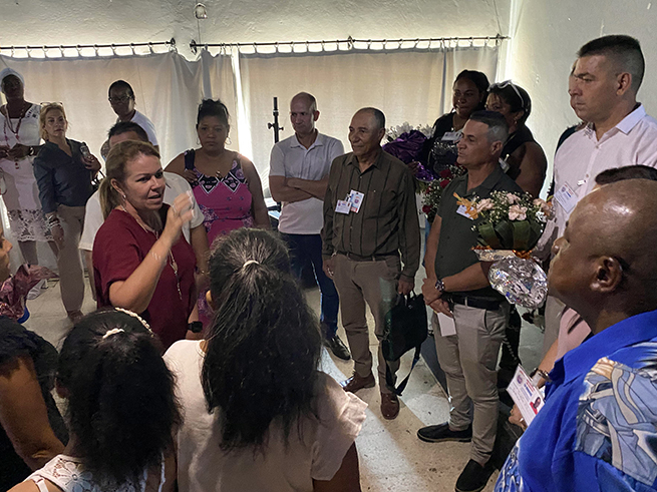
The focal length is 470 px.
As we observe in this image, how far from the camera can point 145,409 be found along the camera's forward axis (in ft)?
2.93

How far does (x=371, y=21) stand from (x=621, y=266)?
5048 millimetres

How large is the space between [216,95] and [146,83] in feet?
2.45

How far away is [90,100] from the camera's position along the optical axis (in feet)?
16.2

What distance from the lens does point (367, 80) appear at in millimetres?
5354

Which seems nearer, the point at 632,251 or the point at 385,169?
the point at 632,251

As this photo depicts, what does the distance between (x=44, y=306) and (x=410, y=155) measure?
3603 mm

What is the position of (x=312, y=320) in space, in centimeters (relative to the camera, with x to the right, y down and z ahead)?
(-4, 17, 107)

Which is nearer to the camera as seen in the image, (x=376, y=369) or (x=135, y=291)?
(x=135, y=291)

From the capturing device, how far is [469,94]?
122 inches

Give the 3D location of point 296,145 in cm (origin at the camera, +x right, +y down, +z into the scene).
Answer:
(-23, -71, 331)

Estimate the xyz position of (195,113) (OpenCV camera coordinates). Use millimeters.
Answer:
(-1520, -1507, 5260)

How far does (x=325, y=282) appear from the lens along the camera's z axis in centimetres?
339

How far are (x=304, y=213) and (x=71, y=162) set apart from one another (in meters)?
1.86

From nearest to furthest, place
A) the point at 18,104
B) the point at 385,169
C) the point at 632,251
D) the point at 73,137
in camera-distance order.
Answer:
the point at 632,251, the point at 385,169, the point at 18,104, the point at 73,137

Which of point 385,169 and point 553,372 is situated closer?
point 553,372

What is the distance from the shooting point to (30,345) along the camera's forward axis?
113cm

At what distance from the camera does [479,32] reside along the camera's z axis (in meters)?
5.37

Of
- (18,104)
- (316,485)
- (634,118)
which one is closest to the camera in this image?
(316,485)

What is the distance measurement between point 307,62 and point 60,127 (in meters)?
2.77

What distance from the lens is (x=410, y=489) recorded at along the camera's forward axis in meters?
2.22

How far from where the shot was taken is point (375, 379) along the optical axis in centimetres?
309

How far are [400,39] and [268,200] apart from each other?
7.69ft
